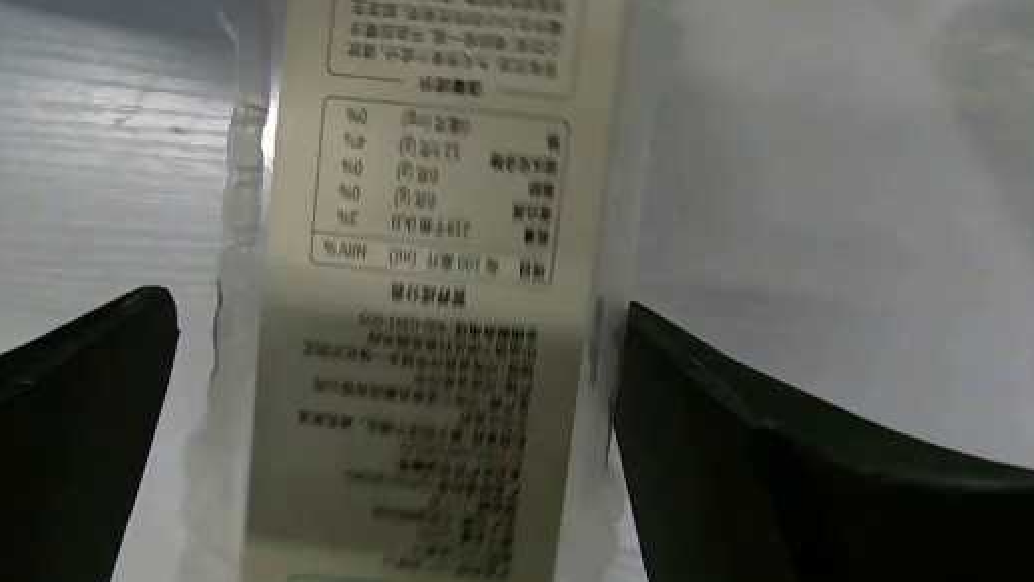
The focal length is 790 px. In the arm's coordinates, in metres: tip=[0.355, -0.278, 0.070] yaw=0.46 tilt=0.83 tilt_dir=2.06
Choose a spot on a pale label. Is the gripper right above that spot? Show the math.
Pale label: at (436, 243)
Where the gripper would land: (383, 316)
Gap right in the picture ≈ 0.011 m
Gap up in the picture ≈ 0.017 m
Picture right, in the arm's axes = (cos(yaw), sin(yaw)) = (cos(0.46), sin(0.46)) = (0.896, 0.444)
Picture up, in the arm's axes = (-sin(yaw), cos(yaw)) = (-0.444, 0.896)
Move = gap right · picture right + gap up · picture up = 0.011 · (0.896, 0.444) + 0.017 · (-0.444, 0.896) = (0.002, 0.020) m
Target = tip + move = (0.355, -0.278) + (0.002, 0.020) = (0.357, -0.258) m
Length of the move = √(0.002² + 0.020²) = 0.02010 m
Lined up (within 0.02 m)? 0.02010 ≥ 0.02, so no
